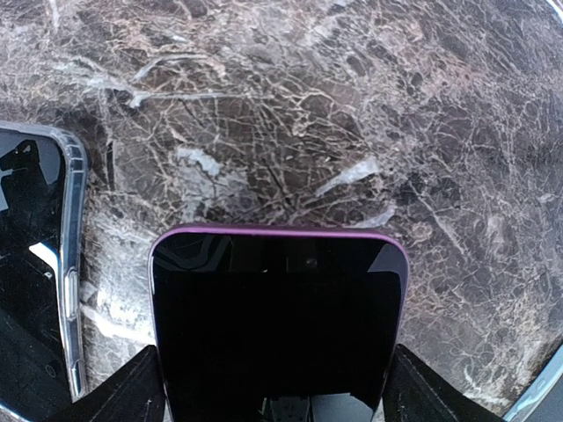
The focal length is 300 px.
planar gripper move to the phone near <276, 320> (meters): 0.001 to the right and 0.022 up
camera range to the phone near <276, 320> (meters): 0.084
